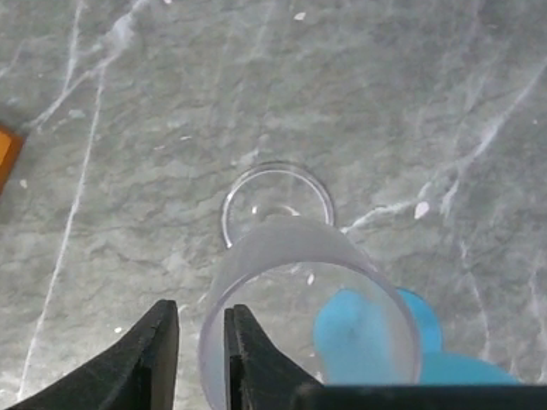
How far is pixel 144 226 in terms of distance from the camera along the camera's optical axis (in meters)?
0.34

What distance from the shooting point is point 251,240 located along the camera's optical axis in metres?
0.33

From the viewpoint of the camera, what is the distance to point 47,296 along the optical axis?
1.104 ft

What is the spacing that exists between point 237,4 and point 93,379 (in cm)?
27.4

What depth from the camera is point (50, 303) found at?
1.106ft

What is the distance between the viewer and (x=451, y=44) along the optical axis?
333 millimetres

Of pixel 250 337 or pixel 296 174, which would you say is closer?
pixel 250 337

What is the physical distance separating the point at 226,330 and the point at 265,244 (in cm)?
19.6

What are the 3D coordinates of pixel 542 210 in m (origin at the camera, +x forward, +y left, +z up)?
(0.347, -0.160, -0.004)

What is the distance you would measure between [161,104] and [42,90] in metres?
0.07

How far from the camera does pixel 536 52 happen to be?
1.103 feet

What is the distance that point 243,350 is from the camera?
10.7cm

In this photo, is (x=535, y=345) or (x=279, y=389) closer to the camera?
(x=279, y=389)

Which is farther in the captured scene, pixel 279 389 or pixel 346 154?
pixel 346 154

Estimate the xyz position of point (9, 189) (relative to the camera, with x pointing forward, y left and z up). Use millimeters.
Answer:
(328, 162, 10)

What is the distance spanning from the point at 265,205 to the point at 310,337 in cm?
8.8

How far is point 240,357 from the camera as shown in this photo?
0.10 meters
